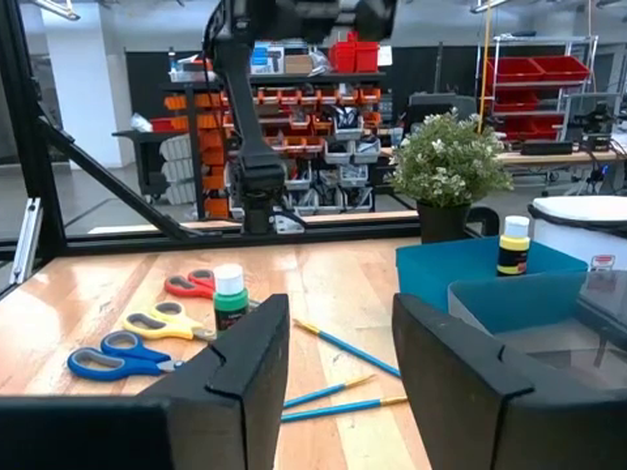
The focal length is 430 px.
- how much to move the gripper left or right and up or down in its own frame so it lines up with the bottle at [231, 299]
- 7.3 centimeters left; 13.5 centimeters down
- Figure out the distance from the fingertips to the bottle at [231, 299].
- 29.5 centimeters
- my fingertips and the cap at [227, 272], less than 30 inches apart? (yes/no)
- yes
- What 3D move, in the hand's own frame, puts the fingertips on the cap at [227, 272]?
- 7.7 centimeters left; 11.1 centimeters down; 26.0 centimeters forward
